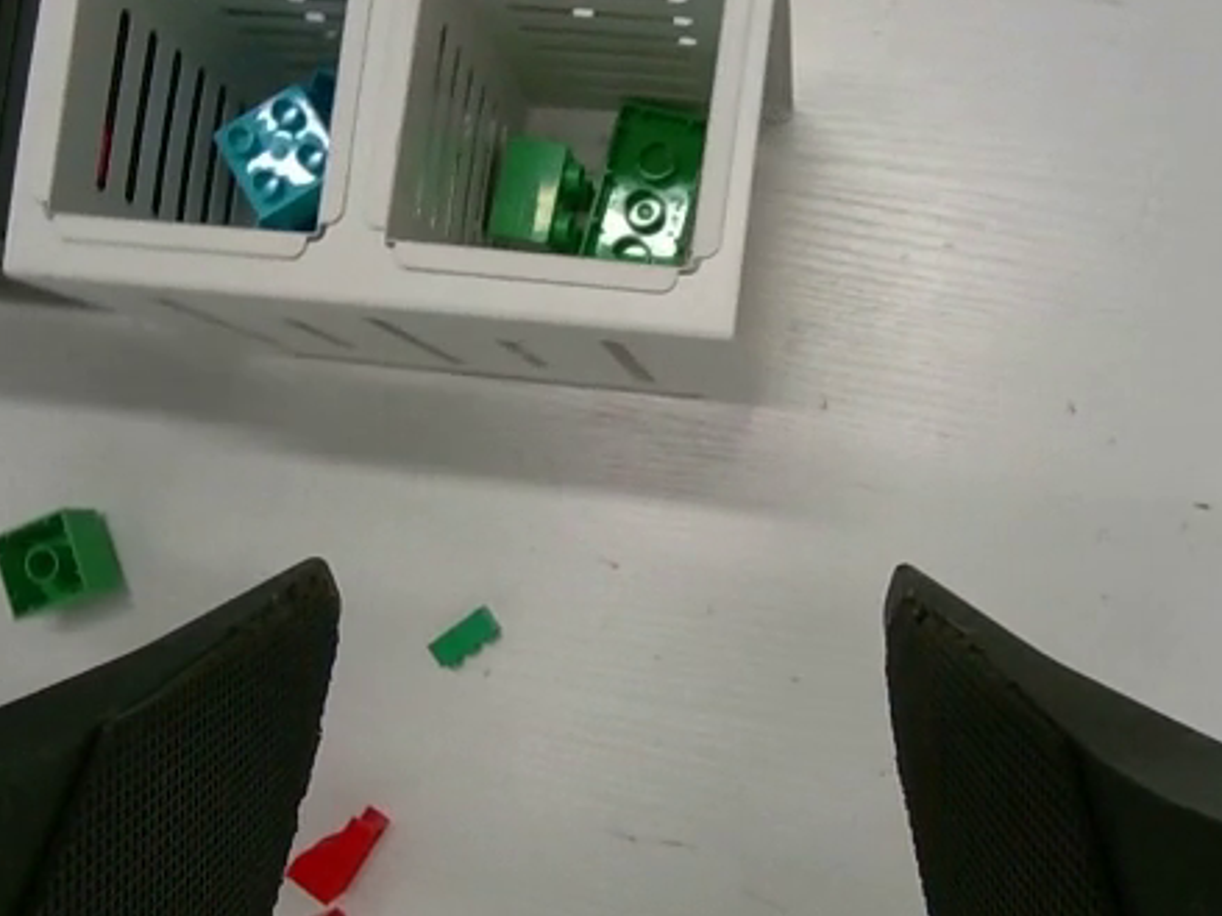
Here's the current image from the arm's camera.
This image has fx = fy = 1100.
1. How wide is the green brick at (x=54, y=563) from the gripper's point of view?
39 mm
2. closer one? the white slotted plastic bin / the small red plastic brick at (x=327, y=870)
the white slotted plastic bin
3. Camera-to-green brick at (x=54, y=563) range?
397 mm
